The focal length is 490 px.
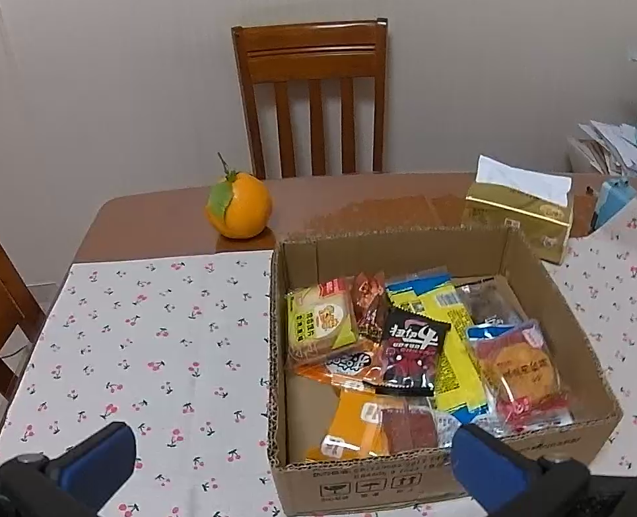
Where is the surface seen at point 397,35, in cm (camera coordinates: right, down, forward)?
(21.0, -58.7, 118.3)

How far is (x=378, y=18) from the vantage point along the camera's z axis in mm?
1146

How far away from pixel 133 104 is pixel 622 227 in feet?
3.940

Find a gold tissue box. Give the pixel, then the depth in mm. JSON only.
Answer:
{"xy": [521, 208], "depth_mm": 538}

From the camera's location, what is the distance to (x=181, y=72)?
47.56 inches

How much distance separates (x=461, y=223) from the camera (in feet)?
2.052

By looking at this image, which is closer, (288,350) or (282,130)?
(288,350)

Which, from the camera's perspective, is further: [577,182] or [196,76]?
[196,76]

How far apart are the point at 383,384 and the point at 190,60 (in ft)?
3.599

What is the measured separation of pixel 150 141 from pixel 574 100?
125.2cm

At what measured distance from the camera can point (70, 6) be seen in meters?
1.049

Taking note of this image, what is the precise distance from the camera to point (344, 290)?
0.433 m

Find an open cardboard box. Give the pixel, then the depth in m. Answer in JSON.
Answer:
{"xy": [590, 357], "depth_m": 0.339}

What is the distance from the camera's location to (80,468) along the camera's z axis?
0.097 m

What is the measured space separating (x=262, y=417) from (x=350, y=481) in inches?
4.98

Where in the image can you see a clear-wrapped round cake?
[521,373]

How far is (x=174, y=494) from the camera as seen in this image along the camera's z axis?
0.336m

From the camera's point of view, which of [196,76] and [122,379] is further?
[196,76]

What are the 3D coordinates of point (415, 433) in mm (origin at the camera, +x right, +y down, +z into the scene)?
(71, 124, 332)

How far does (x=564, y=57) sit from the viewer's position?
120.7 cm
